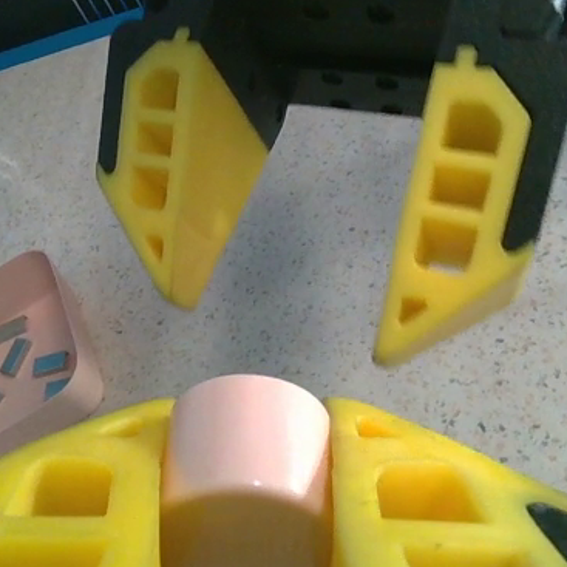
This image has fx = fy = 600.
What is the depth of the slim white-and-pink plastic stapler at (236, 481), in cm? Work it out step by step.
Physical span ≈ 1.8 cm
Edges: (164, 481), (328, 481)
Span in pixels = 328 - 164 = 164 px
Depth = focal length * physical span / span in pixels = 600 * 1.8 / 164 = 6.6 cm
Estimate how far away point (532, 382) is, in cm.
30.3
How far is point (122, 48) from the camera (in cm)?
14.8
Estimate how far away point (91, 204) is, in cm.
51.5
